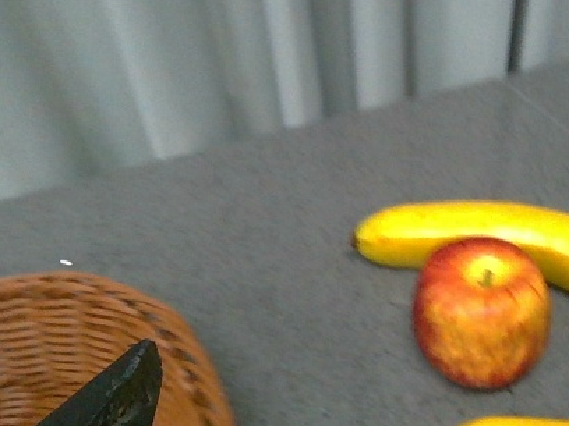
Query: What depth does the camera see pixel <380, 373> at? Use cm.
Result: 30.1 centimeters
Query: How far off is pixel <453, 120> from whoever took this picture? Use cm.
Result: 50.2 centimeters
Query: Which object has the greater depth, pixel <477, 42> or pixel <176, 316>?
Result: Pixel <477, 42>
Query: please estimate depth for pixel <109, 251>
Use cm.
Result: 41.9 centimeters
